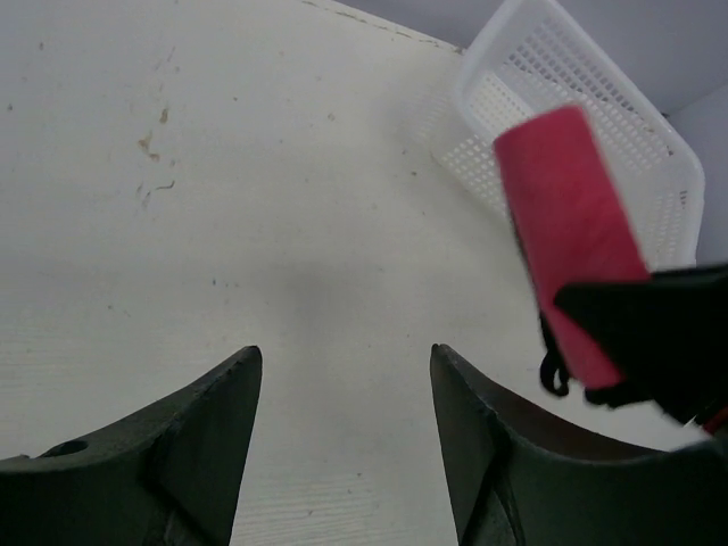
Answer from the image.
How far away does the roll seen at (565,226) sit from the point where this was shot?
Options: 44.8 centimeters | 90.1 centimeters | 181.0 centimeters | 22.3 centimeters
22.3 centimeters

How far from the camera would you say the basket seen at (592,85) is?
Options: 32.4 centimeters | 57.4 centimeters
57.4 centimeters

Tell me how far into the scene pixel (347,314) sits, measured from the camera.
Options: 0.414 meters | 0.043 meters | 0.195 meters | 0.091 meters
0.414 meters

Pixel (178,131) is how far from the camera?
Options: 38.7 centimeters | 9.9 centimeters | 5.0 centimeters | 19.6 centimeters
38.7 centimeters

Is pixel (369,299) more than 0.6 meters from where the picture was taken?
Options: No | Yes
No

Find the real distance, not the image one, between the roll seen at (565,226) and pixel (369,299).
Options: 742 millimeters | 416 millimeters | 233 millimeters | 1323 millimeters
233 millimeters

